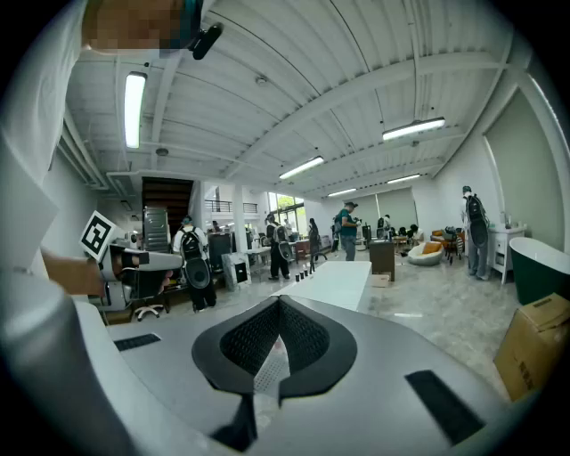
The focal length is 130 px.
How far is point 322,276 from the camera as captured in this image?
161.5cm

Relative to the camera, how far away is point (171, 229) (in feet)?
10.080

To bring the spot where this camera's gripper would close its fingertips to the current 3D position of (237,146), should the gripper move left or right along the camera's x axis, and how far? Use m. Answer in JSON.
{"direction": "left", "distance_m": 0.937}

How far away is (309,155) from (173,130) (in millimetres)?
2878

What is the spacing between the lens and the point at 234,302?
7.149 ft

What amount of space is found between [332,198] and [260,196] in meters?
2.967

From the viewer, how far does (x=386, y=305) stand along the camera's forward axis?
1.491m

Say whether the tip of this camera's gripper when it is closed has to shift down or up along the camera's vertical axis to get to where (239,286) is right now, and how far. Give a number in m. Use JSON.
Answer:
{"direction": "down", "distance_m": 1.216}

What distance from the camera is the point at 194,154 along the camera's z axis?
90.83 inches

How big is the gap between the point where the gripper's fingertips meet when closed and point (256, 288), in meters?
3.076

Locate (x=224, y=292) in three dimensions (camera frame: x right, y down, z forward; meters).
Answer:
(-1.281, 1.382, 2.629)

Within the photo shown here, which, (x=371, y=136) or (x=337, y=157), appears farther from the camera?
(x=337, y=157)

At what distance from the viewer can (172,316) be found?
5.091 ft

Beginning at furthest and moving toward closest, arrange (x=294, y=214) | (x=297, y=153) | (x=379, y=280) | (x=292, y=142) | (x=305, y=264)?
(x=294, y=214), (x=305, y=264), (x=297, y=153), (x=292, y=142), (x=379, y=280)

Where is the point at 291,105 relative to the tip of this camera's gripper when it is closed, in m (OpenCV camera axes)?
(0.119, -1.898, 1.499)

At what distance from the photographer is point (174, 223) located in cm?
313.1

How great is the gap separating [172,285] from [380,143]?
5386 millimetres

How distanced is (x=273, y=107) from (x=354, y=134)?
1.755m

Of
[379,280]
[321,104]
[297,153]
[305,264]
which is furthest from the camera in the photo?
[305,264]

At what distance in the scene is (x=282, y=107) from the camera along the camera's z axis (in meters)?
1.626

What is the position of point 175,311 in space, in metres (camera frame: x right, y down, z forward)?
(-1.872, 1.418, 1.724)

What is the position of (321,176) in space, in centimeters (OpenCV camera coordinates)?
(134.1, -184.7, 452.8)

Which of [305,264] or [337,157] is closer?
[337,157]

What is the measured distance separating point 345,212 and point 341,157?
1.593 m

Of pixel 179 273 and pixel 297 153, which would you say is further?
pixel 297 153

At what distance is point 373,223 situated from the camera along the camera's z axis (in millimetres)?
5044

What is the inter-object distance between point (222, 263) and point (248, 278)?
2.568 ft
